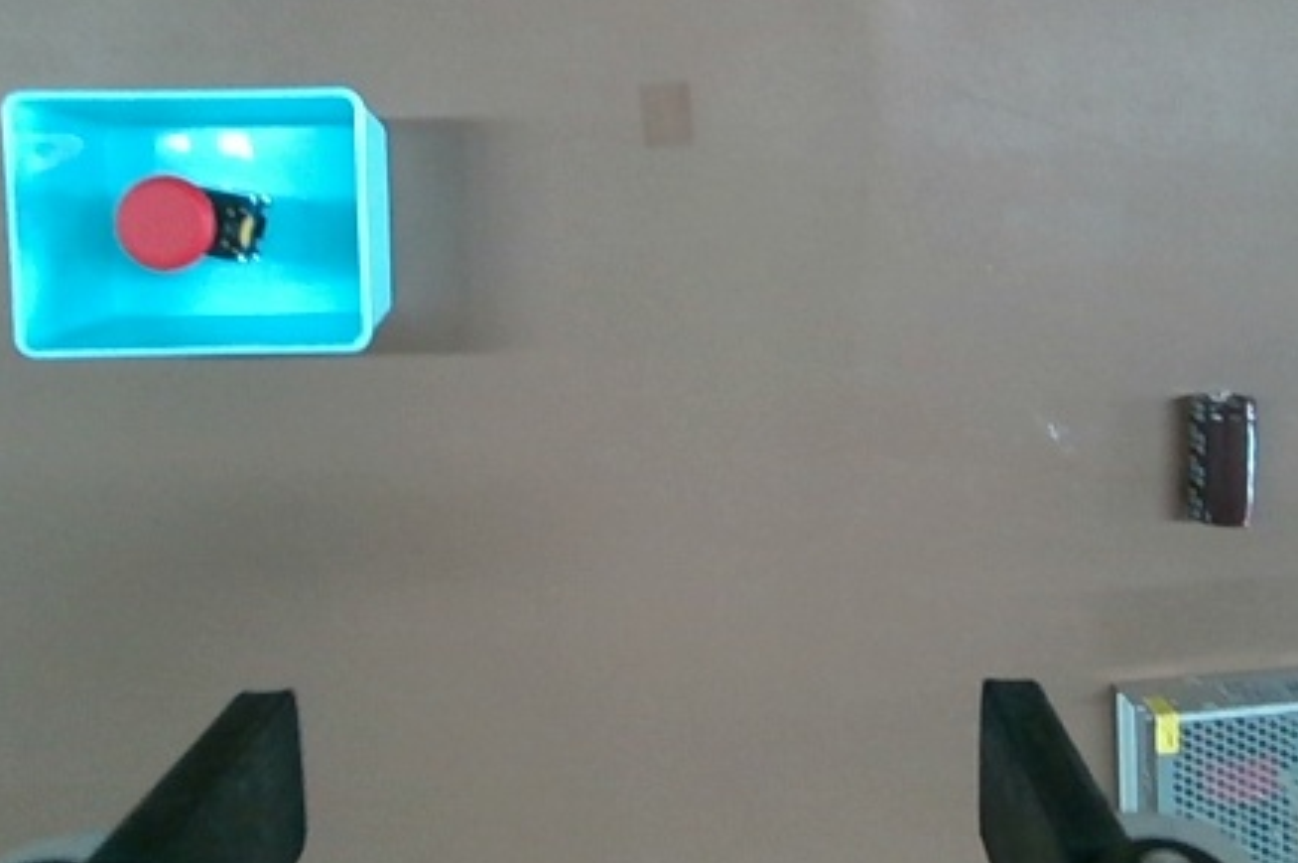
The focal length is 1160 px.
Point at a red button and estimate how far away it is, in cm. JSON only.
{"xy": [165, 218], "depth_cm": 45.9}
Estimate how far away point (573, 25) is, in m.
0.54
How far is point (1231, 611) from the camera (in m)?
0.58
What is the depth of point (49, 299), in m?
0.48
